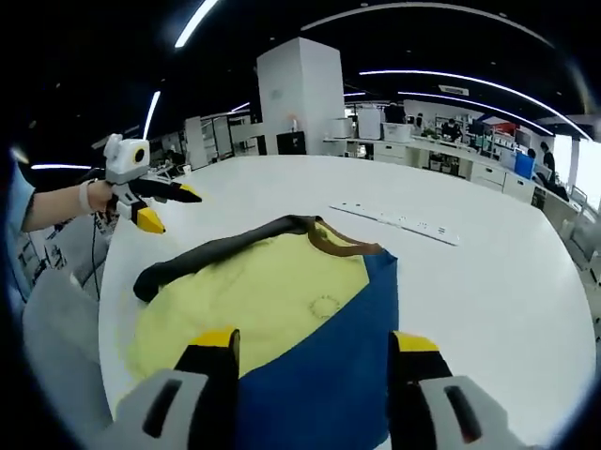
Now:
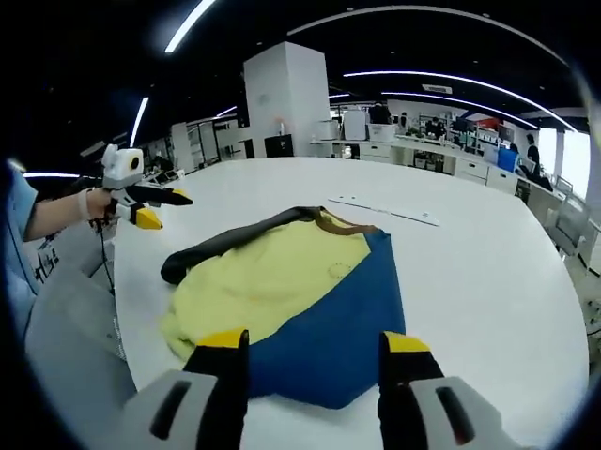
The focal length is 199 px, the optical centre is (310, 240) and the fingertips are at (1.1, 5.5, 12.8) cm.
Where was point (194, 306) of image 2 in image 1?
[157, 334]
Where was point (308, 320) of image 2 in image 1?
[286, 368]
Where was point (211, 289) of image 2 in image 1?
[180, 314]
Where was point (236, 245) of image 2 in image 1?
[214, 260]
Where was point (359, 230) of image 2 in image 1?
[359, 250]
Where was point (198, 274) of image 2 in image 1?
[168, 295]
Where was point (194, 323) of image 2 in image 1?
[153, 356]
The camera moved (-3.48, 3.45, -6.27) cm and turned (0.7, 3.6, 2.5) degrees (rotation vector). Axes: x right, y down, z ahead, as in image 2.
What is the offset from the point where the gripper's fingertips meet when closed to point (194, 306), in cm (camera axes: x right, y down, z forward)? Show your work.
Match in image 1: (157, 334)
Lens distortion: too large to triangulate
Depth ≈ 21.6 cm
Right of the camera ≈ -15.1 cm
Down from the camera ≈ 8.5 cm
From the fingertips = (right, down, depth) − fingertips = (-15.1, 8.5, 21.6) − (1.1, 5.5, 12.8) = (-16.2, 3.0, 8.8) cm
Would the fingertips close on that exact spot? no
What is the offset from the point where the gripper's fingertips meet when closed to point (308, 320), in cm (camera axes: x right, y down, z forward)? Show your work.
Match in image 1: (286, 368)
Lens distortion: too large to triangulate
Depth ≈ 20.2 cm
Right of the camera ≈ -0.3 cm
Down from the camera ≈ 8.6 cm
From the fingertips = (right, down, depth) − fingertips = (-0.3, 8.6, 20.2) − (1.1, 5.5, 12.8) = (-1.4, 3.1, 7.4) cm
Would the fingertips close on that exact spot? no
